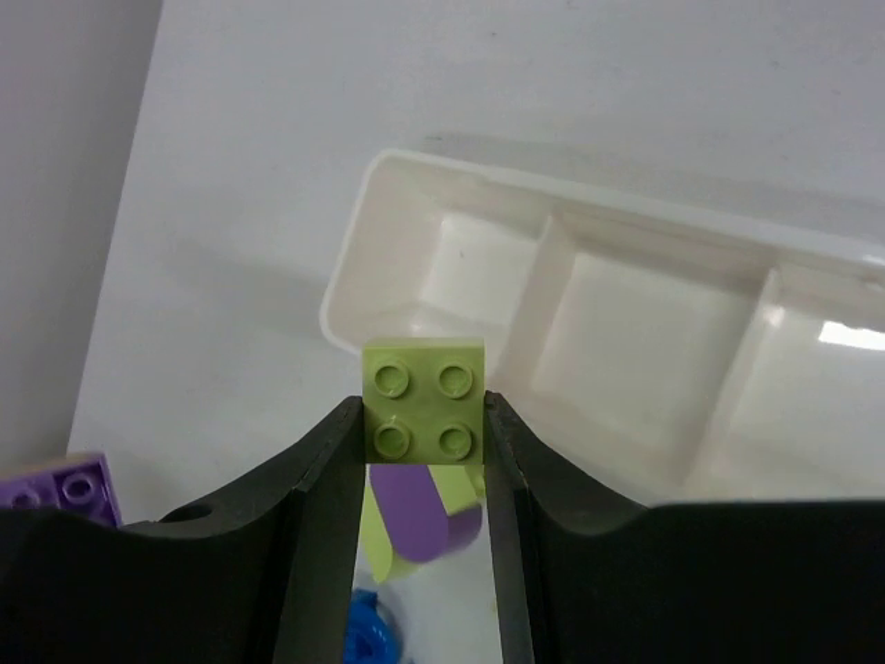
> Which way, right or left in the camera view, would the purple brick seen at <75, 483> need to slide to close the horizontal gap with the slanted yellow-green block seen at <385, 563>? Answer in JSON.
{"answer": "right"}
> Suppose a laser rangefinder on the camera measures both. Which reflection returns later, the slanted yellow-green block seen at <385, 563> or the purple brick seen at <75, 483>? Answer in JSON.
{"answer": "the slanted yellow-green block"}
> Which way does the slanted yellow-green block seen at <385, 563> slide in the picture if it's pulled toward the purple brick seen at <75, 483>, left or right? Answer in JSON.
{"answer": "left"}
